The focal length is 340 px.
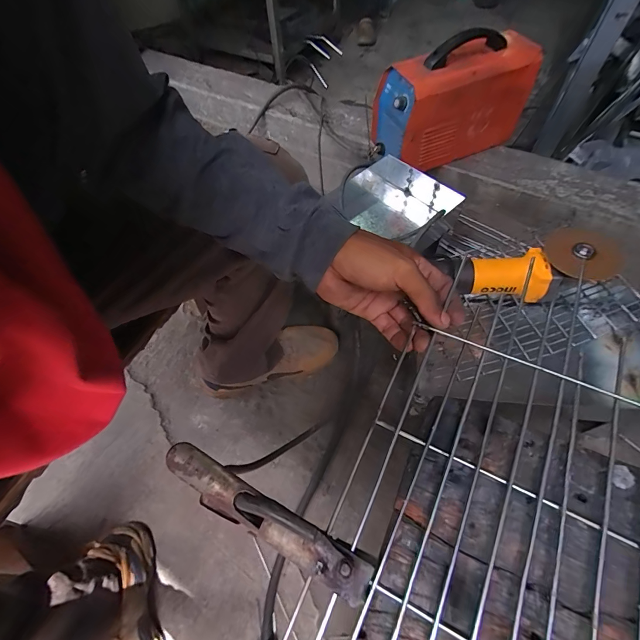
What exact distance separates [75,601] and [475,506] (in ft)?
1.582

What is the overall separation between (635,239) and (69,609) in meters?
1.155

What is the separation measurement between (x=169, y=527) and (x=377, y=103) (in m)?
0.969

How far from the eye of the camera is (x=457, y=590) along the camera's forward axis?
217 millimetres

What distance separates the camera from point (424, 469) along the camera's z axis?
25.2 centimetres

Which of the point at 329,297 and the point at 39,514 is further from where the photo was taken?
the point at 39,514

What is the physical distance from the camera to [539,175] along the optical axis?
2.644 feet

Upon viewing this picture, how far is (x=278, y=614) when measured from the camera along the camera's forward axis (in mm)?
536

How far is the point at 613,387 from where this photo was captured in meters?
0.576

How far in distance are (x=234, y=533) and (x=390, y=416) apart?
0.341 metres

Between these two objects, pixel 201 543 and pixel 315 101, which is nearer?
pixel 201 543

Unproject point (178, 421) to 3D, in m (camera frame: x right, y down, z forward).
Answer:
(-0.282, 0.202, 0.688)

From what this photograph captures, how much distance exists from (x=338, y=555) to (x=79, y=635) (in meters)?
0.415

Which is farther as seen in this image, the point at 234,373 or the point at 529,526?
the point at 234,373

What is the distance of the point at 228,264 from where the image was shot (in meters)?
0.361

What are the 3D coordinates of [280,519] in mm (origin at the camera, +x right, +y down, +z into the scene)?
(-26, 130, 227)

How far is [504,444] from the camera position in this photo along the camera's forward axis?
0.840 ft

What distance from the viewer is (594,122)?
51.63 inches

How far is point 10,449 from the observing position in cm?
19.8

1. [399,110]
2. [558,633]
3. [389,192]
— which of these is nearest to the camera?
[558,633]

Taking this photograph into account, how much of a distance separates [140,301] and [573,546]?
0.401 meters

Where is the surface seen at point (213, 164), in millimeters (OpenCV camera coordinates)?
(-89, -130, 284)

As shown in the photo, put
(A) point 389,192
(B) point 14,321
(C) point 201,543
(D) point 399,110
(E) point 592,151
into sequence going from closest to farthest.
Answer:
(B) point 14,321 < (C) point 201,543 < (D) point 399,110 < (A) point 389,192 < (E) point 592,151
